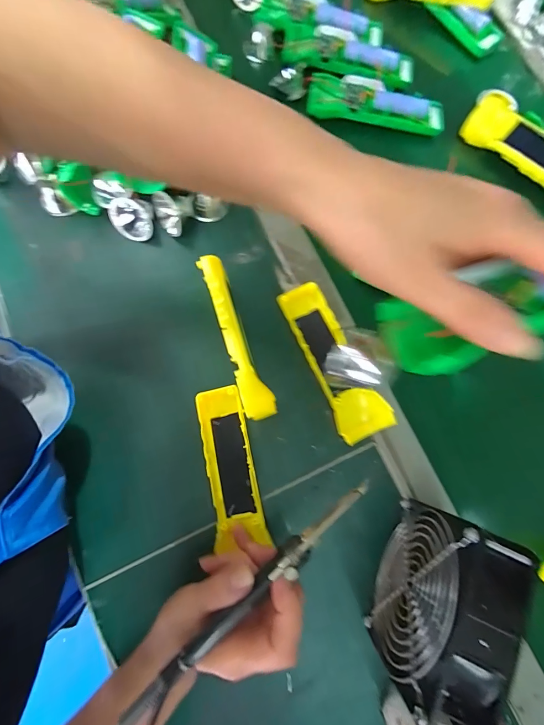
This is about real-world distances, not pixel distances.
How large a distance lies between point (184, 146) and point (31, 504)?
0.736 ft

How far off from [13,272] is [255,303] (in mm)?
255

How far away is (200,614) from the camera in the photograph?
22.9 cm

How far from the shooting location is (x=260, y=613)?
0.222 m

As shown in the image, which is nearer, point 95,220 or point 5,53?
point 5,53

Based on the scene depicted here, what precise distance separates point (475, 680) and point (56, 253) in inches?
19.60

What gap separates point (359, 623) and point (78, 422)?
32.0 centimetres

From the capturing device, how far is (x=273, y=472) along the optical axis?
13.06 inches

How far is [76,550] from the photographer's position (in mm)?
309

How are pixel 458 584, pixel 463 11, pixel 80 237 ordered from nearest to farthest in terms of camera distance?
pixel 458 584 < pixel 80 237 < pixel 463 11

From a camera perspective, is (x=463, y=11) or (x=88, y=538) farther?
(x=463, y=11)

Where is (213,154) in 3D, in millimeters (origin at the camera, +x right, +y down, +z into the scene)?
(-28, -100, 162)

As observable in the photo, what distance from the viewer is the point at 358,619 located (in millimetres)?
301

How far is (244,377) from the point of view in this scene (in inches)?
11.85

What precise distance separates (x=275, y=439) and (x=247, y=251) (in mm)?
208

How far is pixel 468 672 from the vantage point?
20.6 centimetres

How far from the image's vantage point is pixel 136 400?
354 mm

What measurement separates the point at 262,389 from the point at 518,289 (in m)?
0.202

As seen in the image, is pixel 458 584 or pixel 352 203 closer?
pixel 352 203

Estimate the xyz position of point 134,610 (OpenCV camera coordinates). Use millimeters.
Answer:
(-118, 213, 290)

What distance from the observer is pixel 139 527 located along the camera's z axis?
0.317m

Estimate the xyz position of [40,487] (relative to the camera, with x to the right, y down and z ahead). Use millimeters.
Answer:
(-152, 82, 221)

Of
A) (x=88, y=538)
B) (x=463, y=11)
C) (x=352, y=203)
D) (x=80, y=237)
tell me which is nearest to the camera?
(x=352, y=203)
